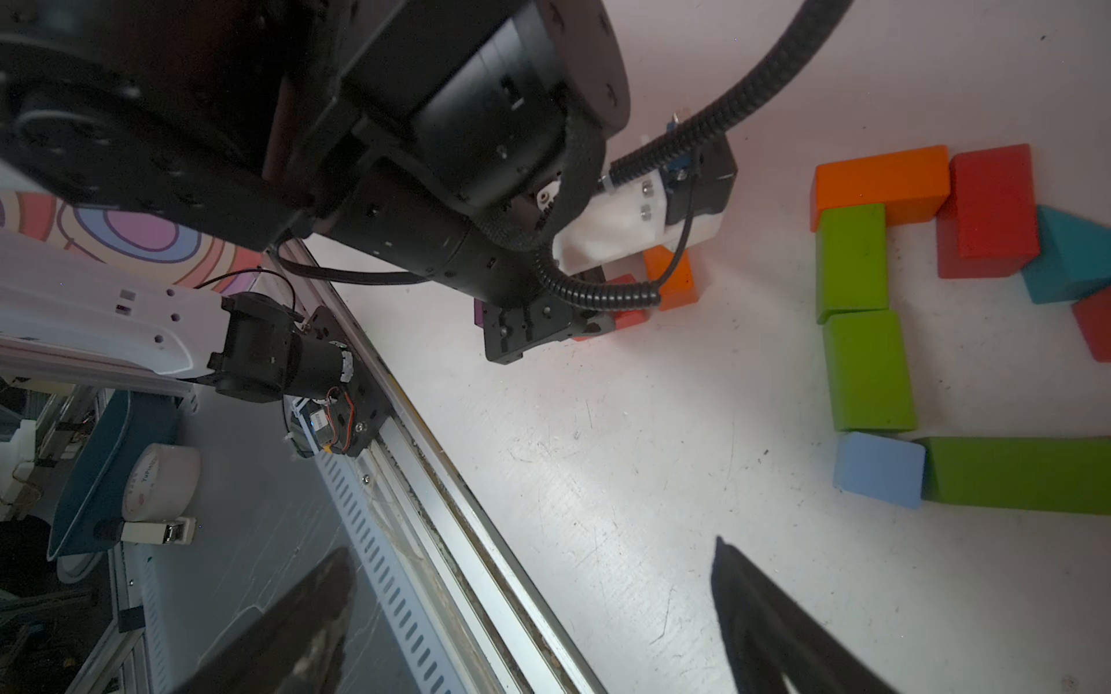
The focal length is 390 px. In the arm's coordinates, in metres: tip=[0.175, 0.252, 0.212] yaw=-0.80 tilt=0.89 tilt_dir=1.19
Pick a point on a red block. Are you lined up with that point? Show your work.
Red block: at (989, 213)
Spot straight below the gripper: (673, 517)
Offset right in the picture ~ 0.182 m
Offset up in the picture ~ 0.150 m
Picture right, in the arm's axes = (cos(yaw), sin(yaw)) = (cos(-0.80), sin(-0.80)) = (0.697, -0.717)
Picture up, in the arm's axes = (-sin(yaw), cos(yaw)) = (0.717, 0.697)
Move = offset right * picture right + offset up * picture up = 0.182 * (0.697, -0.717) + 0.150 * (0.717, 0.697) = (0.234, -0.026) m
Goal = tip + move = (0.175, 0.252) + (0.234, -0.026) = (0.409, 0.226) m
Length of the move = sqrt(0.234**2 + (-0.026)**2) = 0.235 m
Lined up (within 0.02 m)? 0.235 >= 0.02, so no
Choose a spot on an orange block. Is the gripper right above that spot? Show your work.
Orange block: at (904, 179)
Spot straight below the gripper: (673, 517)
Offset right in the picture ~ 0.153 m
Offset up in the picture ~ 0.179 m
Picture right, in the arm's axes = (cos(yaw), sin(yaw)) = (cos(-0.80), sin(-0.80)) = (0.697, -0.717)
Picture up, in the arm's axes = (-sin(yaw), cos(yaw)) = (0.717, 0.697)
Move = offset right * picture right + offset up * picture up = 0.153 * (0.697, -0.717) + 0.179 * (0.717, 0.697) = (0.235, 0.015) m
Goal = tip + move = (0.175, 0.252) + (0.235, 0.015) = (0.410, 0.267) m
Length of the move = sqrt(0.235**2 + 0.015**2) = 0.235 m
Lined up (within 0.02 m)? 0.235 >= 0.02, so no
